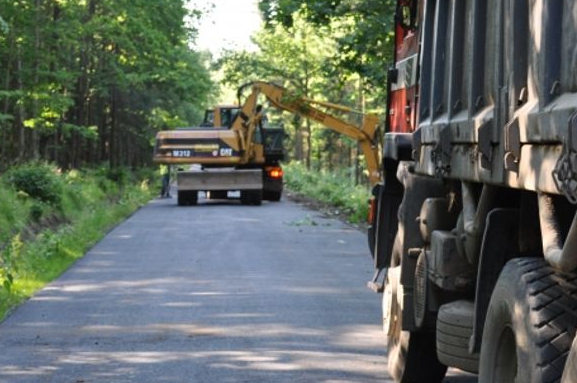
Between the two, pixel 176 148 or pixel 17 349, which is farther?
pixel 176 148

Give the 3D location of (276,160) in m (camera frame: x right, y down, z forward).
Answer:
(-0.39, -0.99, 40.68)

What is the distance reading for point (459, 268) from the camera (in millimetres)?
7075

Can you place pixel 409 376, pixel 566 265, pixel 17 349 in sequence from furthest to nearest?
pixel 17 349 > pixel 409 376 > pixel 566 265

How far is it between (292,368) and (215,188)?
2776 centimetres

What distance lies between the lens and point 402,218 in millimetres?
8623

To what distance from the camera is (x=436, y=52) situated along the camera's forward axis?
25.6 ft

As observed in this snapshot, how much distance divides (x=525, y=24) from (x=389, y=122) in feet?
15.8

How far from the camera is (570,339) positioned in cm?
470

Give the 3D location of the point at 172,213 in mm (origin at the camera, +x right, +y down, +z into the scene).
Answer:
(-3081, 584, 33523)

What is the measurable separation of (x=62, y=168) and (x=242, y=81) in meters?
12.5

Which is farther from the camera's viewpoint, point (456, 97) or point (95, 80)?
point (95, 80)

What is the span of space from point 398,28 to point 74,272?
28.1ft

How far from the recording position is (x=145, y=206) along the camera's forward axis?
127 ft

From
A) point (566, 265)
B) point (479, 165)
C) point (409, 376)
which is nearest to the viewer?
point (566, 265)

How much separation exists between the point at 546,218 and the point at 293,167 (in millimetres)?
63935

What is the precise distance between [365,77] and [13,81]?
16276 mm

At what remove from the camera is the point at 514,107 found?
18.2 feet

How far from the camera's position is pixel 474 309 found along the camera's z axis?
6.39m

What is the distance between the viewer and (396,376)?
8782mm

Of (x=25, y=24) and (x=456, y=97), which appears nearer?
(x=456, y=97)

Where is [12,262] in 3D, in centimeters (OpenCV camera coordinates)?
(-351, 90, 1595)

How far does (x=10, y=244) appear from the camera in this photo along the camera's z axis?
59.7 feet
